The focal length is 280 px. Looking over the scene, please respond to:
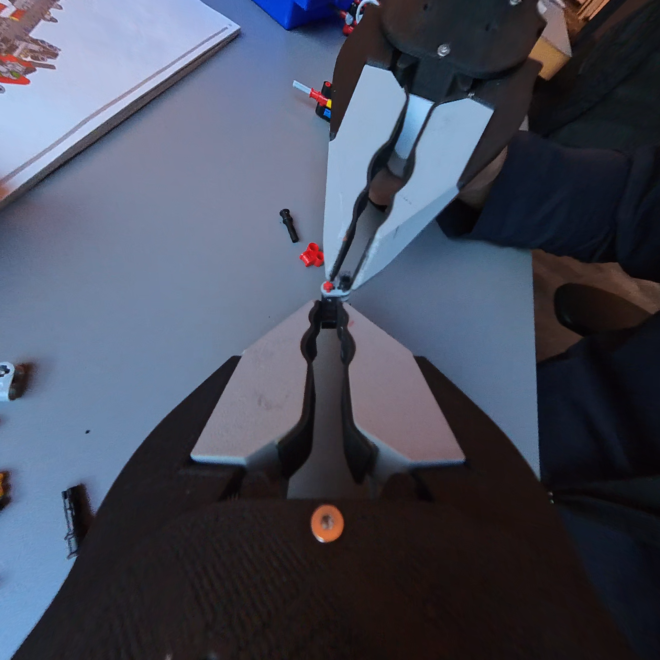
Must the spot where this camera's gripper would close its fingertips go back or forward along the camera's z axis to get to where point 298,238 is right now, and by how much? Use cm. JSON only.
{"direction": "forward", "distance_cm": 4.8}

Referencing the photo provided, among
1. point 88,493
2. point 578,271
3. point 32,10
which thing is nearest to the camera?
point 88,493

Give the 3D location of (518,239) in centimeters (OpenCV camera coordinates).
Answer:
(18.7, -8.9, 27.5)

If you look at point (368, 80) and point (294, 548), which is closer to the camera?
point (294, 548)

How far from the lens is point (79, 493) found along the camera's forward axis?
0.374 ft

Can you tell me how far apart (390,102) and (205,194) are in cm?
12.6

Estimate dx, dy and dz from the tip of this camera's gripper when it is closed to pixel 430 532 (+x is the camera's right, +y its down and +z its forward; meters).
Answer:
(0.018, 0.051, -0.104)

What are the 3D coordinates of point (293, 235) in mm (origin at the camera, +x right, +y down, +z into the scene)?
(-26, -66, 193)

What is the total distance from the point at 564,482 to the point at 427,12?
0.302 metres

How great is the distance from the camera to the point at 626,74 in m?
0.714

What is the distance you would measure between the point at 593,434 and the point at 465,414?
0.222 metres

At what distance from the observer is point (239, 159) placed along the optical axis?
206mm

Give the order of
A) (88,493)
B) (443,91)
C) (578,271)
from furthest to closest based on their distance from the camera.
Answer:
(578,271) > (443,91) > (88,493)

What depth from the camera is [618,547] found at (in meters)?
0.172

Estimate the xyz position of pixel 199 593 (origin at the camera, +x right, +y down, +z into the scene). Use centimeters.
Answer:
(-2.0, 4.0, 4.2)

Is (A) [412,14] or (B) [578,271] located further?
(B) [578,271]

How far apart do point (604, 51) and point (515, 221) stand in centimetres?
98.6

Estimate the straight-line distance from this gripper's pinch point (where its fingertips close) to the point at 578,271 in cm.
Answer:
222.4

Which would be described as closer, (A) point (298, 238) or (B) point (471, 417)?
(B) point (471, 417)

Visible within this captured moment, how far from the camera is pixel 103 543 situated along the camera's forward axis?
0.050m

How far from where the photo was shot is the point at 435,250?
0.825 feet

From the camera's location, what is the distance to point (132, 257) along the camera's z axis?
154 mm

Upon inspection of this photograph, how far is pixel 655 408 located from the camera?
0.188 m

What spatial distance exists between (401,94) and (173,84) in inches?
7.34

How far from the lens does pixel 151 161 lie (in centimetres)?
17.9

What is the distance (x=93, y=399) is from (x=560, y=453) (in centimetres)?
31.2

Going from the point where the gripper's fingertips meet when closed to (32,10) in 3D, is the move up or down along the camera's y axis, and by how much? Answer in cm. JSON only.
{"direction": "up", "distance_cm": 19.4}
